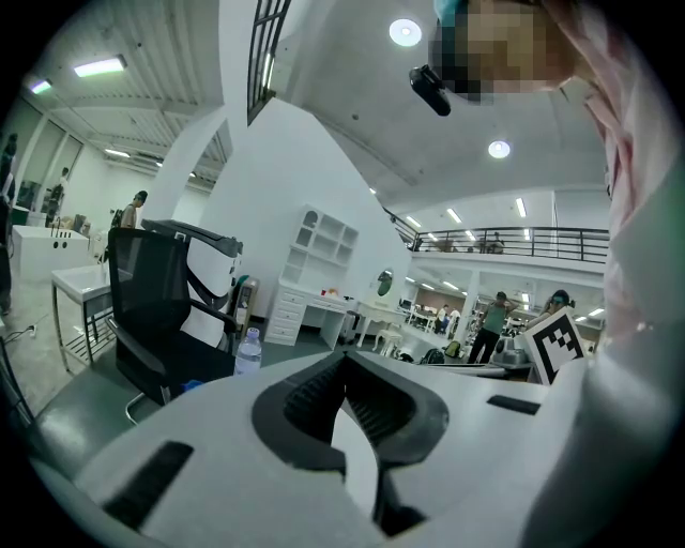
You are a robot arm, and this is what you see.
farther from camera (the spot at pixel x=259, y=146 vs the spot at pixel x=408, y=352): the spot at pixel x=408, y=352
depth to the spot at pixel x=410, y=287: 6.3 meters
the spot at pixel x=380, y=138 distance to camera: 4.5 meters
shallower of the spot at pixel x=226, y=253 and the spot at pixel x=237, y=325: the spot at pixel x=237, y=325
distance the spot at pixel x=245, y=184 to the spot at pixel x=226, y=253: 1.6 meters
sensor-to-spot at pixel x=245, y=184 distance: 1.9 meters
